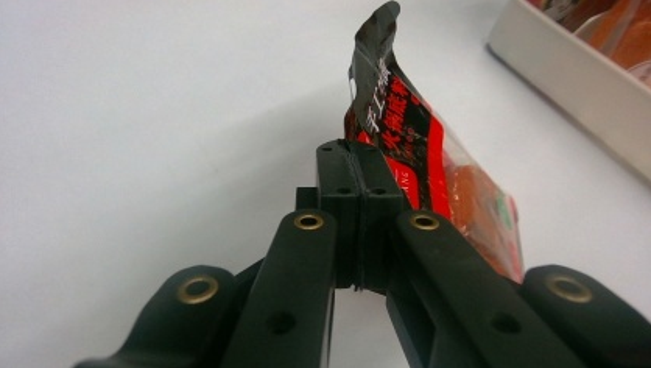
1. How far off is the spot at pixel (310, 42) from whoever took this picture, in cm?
Around 25.7 cm.
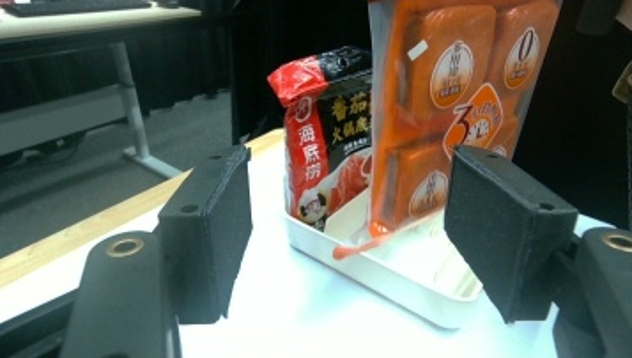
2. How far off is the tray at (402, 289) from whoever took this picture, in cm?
Around 35.4 cm.
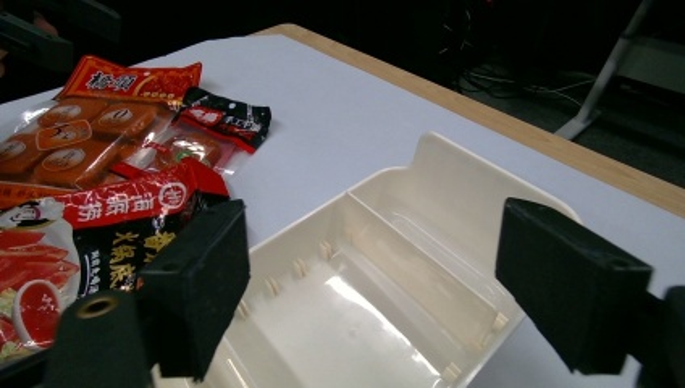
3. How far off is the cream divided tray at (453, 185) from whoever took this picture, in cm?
Around 26.2 cm.
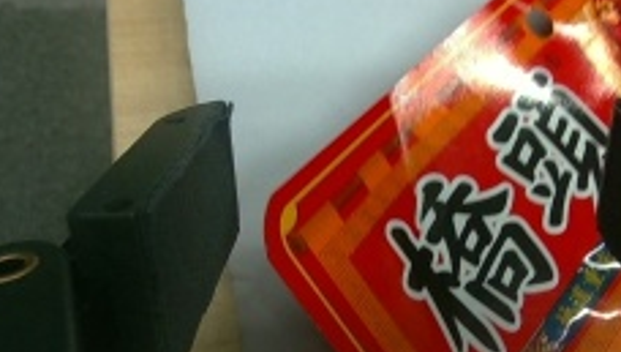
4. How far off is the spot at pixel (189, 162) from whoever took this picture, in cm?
Around 8.7 cm.
